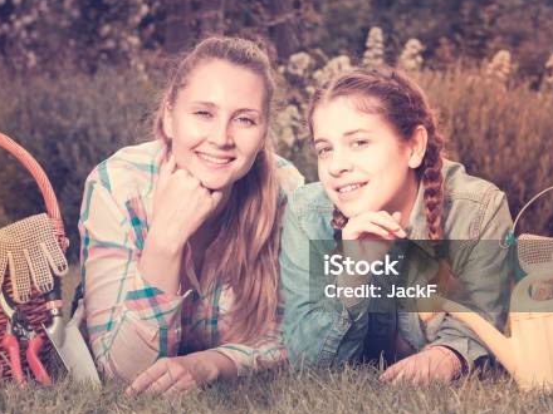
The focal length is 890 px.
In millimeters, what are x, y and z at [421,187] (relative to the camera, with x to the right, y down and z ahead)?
(440, -59, 2739)

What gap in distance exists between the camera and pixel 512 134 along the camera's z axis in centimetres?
545

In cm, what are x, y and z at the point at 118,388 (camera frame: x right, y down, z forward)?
(-44, 51, 250)

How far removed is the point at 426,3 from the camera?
39.4 ft

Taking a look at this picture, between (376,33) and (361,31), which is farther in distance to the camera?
(361,31)

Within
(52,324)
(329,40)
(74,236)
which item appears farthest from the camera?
(329,40)

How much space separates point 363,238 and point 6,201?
163 inches

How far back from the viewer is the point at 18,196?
6.03 meters

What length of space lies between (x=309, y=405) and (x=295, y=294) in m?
0.47

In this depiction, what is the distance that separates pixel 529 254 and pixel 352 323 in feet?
1.84

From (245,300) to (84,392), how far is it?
25.8 inches

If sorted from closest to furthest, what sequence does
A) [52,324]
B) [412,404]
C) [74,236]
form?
[412,404], [52,324], [74,236]

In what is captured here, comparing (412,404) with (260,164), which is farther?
(260,164)

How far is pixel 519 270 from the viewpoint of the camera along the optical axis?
2.77m

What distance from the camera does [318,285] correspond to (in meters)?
2.65

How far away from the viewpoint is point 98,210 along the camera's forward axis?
2.81 m

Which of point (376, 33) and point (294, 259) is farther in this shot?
point (376, 33)

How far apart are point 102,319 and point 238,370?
0.44 meters

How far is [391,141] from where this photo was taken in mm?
2648

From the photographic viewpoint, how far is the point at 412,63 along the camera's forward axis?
250 inches

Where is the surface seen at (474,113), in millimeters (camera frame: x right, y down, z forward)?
(1166, -552, 5328)

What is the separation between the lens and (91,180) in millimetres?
2861

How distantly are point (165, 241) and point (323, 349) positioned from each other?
0.57 m
